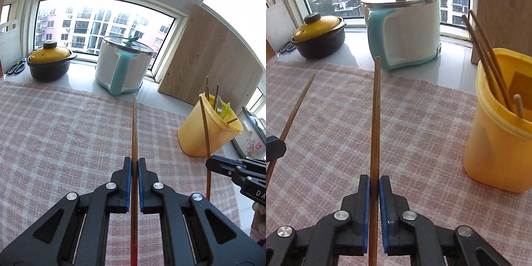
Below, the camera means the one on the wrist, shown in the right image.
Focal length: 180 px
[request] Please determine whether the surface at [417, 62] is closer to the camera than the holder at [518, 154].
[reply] no
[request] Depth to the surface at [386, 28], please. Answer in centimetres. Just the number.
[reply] 28.8
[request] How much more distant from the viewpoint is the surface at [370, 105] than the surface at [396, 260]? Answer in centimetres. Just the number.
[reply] 14.5
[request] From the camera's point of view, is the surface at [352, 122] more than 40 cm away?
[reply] no
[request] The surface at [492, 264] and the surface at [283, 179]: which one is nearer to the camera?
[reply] surface at [492, 264]
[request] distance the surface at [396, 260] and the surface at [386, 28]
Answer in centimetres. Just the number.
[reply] 35.8
